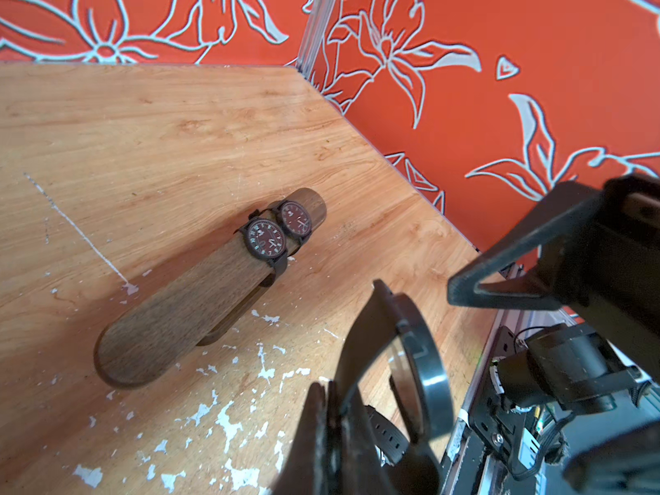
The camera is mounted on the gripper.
Q1. What's the z-distance of the stand seen at 207,292 from the camera? Tell me briefly.
A1. Close to 229 millimetres.

Q2. Of point 618,314 and point 444,191, which one is farther from the camera? Answer in a sentence.
A2. My answer is point 444,191.

Q3. what is distance of point 458,276 to the camera
Tell me briefly.
A3. Roughly 150 millimetres.

Q4. The stand seen at 207,292 is how far from point 444,191? Tell me briefly.
A4. Around 613 millimetres, point to point.

Q5. Camera-to-point 397,263 range? Tell me briefly.
A5. 467 millimetres or so.

Q6. Which would the camera see as farther away: point 633,206 or point 556,390? Answer in a sentence.
A6. Point 556,390, it's more distant.

